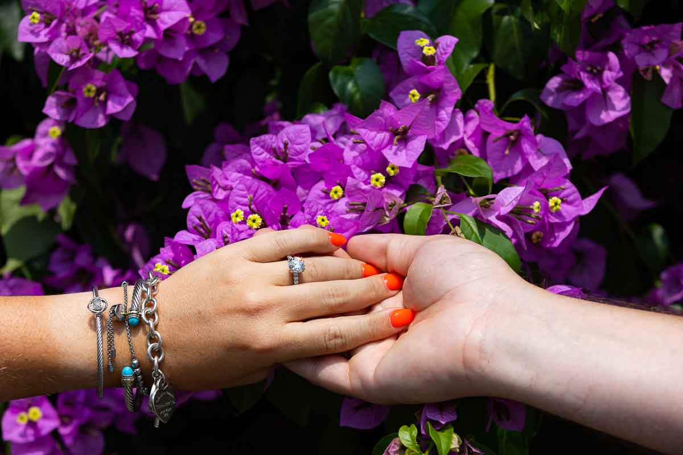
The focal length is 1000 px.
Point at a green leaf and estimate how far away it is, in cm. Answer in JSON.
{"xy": [648, 116], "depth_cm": 71.1}
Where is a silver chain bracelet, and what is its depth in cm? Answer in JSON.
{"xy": [156, 356], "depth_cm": 63.5}
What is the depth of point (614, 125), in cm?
71.6
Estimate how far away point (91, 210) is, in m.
0.873
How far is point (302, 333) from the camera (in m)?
0.625
